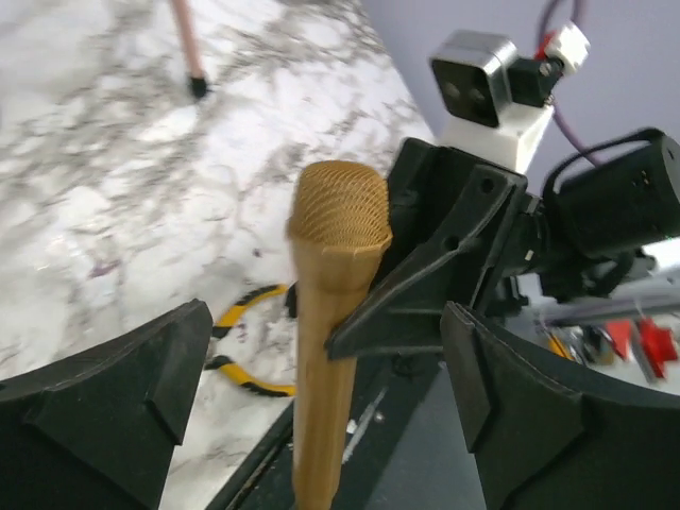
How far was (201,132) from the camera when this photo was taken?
426 millimetres

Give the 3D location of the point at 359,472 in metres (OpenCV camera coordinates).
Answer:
(0.018, 0.235, 0.459)

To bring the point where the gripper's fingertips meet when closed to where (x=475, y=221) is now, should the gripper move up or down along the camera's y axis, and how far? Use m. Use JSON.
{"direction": "up", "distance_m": 0.038}

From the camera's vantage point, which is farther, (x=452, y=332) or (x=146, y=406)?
(x=452, y=332)

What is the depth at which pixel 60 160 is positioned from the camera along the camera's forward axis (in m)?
0.33

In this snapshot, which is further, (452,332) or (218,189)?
(218,189)

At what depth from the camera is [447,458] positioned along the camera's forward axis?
0.56 metres

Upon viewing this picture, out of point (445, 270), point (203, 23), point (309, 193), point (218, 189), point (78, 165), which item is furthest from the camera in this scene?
point (203, 23)

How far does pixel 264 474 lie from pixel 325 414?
20.2 cm

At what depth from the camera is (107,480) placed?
0.276 feet

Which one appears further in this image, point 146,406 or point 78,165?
point 78,165

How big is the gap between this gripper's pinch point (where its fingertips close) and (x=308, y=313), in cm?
5.9

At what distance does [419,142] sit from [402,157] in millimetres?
13

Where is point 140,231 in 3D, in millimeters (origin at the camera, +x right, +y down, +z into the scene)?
(-178, -26, 363)

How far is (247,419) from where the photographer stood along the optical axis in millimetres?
388

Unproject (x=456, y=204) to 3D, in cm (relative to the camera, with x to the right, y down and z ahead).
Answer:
(5.7, -2.8, 21.0)

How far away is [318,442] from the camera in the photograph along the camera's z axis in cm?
24.4

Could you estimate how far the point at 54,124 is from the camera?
33.6 cm

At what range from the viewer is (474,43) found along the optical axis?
0.685ft

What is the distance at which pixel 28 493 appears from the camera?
0.07m

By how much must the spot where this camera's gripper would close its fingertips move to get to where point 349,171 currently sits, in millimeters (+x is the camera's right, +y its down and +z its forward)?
(9, -57, 30)

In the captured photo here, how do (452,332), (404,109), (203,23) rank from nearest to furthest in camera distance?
(452,332), (203,23), (404,109)

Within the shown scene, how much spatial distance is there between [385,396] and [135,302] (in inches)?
12.17

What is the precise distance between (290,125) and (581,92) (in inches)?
17.44

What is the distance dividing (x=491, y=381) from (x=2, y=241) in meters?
0.34

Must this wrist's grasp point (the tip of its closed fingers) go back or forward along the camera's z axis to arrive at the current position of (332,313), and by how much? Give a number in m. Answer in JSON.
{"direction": "forward", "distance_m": 0.052}

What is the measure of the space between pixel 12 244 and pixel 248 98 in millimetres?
284
